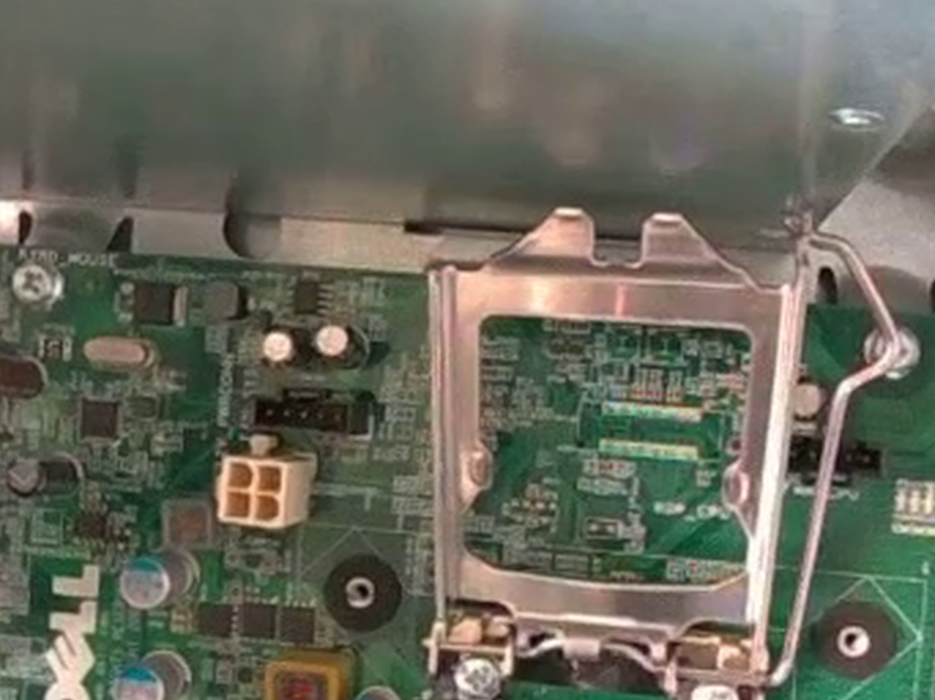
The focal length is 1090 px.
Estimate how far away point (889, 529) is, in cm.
16.0
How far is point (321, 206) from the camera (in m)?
0.163
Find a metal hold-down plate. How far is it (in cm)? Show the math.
Pixel: (687, 633)
Edge pixels: (436, 428), (787, 464)
Size in pixels = sqrt((787 - 436)**2 + (464 - 428)**2) = 353 px
Physical size ~ 4.7 cm
Depth = focal length * physical size / size in pixels = 1090 * 4.7 / 353 = 14.5 cm
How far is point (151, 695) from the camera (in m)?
0.163
